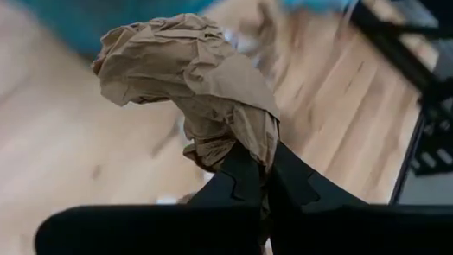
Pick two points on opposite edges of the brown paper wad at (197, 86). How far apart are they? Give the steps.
True span ≈ 7.3 cm
Opposite edges: (117, 28), (275, 143)
Span in pixels = √((275 − 117)² + (143 − 28)²) = 195 px
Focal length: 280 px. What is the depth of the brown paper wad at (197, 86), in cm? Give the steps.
Depth = focal length × true span / span in pixels = 280 × 7.3 / 195 = 10.5 cm
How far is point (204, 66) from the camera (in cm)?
10.1
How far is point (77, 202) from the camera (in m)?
0.321
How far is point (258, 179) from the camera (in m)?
0.072
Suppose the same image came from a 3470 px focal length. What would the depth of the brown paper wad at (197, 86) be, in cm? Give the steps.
Depth = focal length × true span / span in pixels = 3470 × 7.3 / 195 = 129.9 cm
